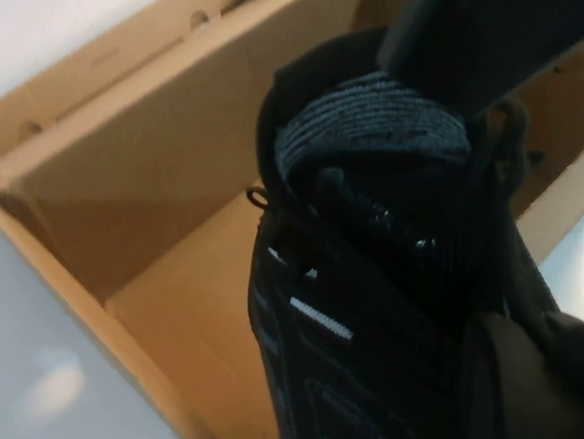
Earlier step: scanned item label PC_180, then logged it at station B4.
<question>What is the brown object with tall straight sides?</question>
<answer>An open box</answer>
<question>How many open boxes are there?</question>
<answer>There is one open box.</answer>
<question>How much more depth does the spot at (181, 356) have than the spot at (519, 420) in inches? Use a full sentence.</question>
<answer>The spot at (181, 356) is more remote from the camera than the spot at (519, 420) by 12.7 in.</answer>
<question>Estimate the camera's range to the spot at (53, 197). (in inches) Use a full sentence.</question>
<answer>Judging by eye, the spot at (53, 197) is 14.0 in from the camera.</answer>
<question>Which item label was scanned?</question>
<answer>PC_180</answer>
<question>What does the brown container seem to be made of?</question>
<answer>It seems to be made of cardboard.</answer>
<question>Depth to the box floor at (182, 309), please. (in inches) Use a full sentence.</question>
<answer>The depth of the box floor at (182, 309) is 16.6 in.</answer>
